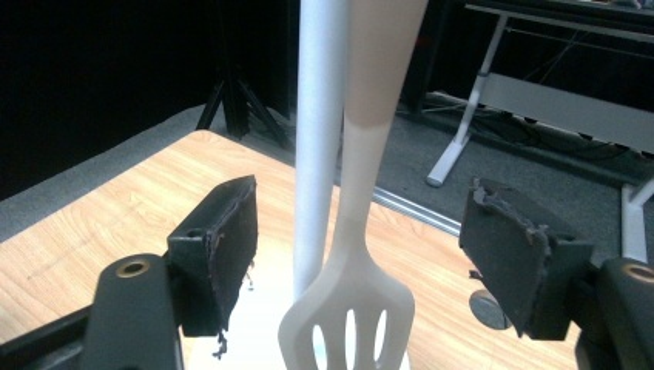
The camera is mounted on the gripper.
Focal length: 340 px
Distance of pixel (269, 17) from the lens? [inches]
55.0in
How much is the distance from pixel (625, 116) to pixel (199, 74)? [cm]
171.9cm
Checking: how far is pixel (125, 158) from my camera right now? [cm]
137.1cm
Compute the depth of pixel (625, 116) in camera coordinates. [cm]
127.0cm
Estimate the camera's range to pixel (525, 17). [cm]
81.8cm
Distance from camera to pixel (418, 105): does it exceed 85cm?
Yes
